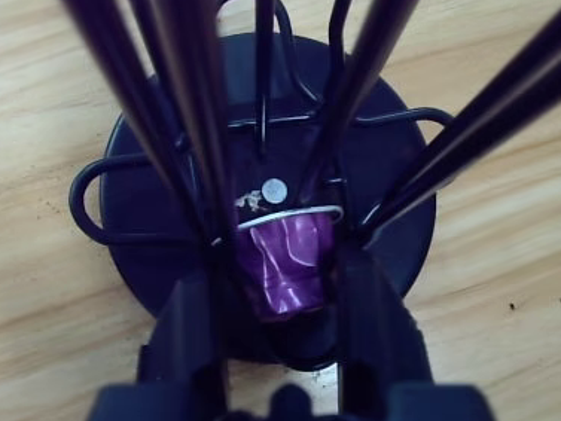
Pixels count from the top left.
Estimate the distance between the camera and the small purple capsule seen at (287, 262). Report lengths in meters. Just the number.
0.105
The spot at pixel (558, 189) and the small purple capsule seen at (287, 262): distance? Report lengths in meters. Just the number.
0.118
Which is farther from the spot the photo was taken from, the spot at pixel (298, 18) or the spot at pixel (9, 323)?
spot at pixel (298, 18)
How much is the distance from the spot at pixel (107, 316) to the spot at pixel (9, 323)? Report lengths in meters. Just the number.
0.032
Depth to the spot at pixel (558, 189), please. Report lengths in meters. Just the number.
0.163
